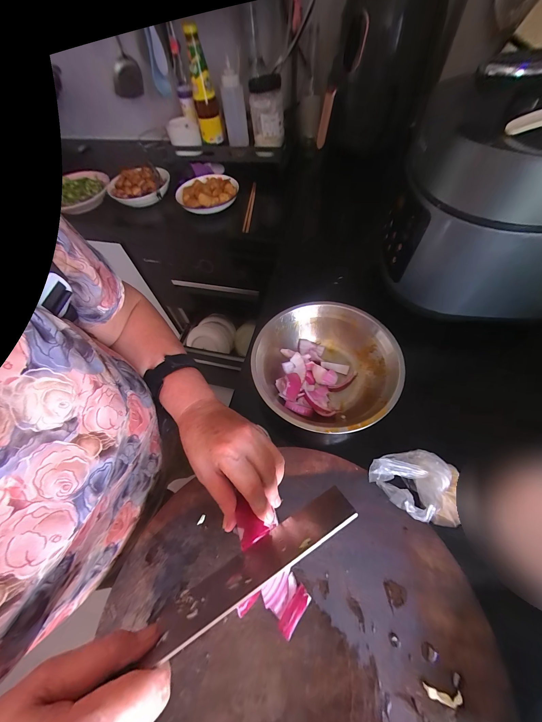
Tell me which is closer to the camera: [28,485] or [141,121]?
[28,485]

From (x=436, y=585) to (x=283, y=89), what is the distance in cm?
116.0

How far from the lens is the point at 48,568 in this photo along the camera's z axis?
169mm

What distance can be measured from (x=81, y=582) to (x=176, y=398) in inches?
7.47

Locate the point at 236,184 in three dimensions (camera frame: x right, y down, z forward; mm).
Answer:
(-105, -543, 761)

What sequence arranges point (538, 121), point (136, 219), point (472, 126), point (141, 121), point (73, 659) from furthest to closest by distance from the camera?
point (141, 121)
point (136, 219)
point (472, 126)
point (538, 121)
point (73, 659)

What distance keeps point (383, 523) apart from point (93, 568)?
30.2 centimetres

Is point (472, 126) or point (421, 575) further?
point (472, 126)

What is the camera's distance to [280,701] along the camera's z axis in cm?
21.3

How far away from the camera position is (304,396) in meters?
0.362

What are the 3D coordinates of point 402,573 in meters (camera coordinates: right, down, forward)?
(0.132, 0.213, 0.248)

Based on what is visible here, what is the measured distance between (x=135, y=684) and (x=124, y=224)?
1053 millimetres

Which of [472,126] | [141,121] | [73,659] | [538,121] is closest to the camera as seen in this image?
[73,659]

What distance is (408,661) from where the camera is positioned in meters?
0.219

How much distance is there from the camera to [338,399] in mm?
390

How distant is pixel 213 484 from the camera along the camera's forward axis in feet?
0.835

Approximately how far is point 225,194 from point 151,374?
0.665 metres

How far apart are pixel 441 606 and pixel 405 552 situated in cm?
4.6

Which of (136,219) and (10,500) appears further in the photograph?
(136,219)

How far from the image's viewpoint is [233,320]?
1205mm

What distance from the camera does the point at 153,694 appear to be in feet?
0.450

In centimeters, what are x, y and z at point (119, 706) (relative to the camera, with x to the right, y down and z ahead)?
(-7.9, 18.0, 12.9)

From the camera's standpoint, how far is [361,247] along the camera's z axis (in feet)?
3.156
